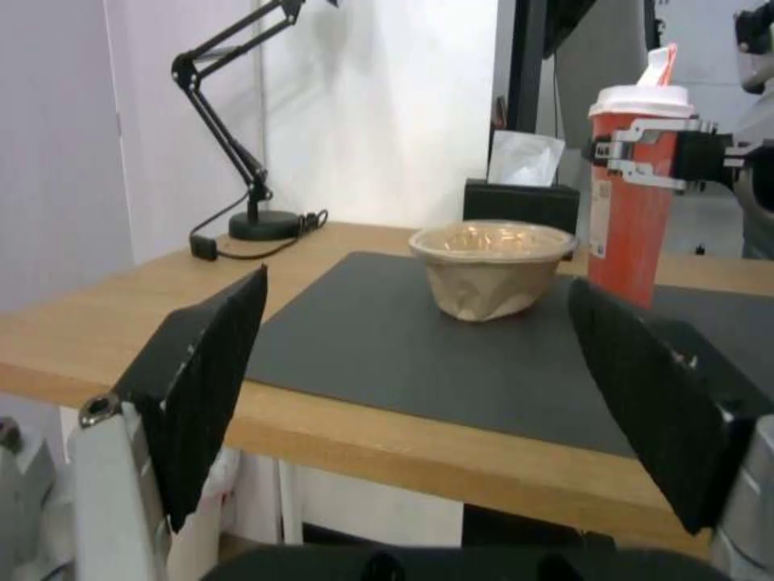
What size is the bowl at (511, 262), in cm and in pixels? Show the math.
Actual size ~ 15.7 cm
Edges: (427, 280), (571, 251)
Apparent size = sqrt((571 - 427)**2 + (280 - 251)**2) = 147 px
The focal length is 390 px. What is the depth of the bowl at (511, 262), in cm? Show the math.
Distance = focal length * actual size / apparent size = 390 * 15.7 / 147 = 41.7 cm
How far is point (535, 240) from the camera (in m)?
0.51
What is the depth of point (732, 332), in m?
0.43
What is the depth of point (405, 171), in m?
0.90
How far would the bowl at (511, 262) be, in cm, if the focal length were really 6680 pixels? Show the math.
Distance = focal length * actual size / apparent size = 6680 * 15.7 / 147 = 713.4 cm
